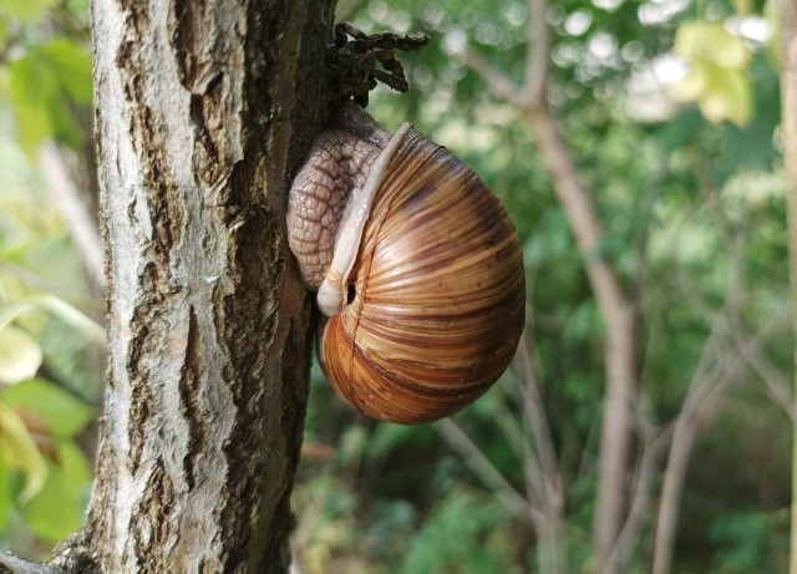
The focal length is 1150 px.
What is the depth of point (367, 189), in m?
0.160
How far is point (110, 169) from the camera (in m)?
0.142
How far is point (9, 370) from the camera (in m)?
0.175
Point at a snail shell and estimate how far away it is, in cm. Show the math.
Pixel: (424, 290)
Endpoints: (406, 422), (443, 148)
Span in the image = sqrt((443 - 406)^2 + (422 - 148)^2) = 276 px
Actual span ≈ 3.8 cm
Depth = focal length * actual span / span in the image = 1150 * 3.8 / 276 = 15.8 cm
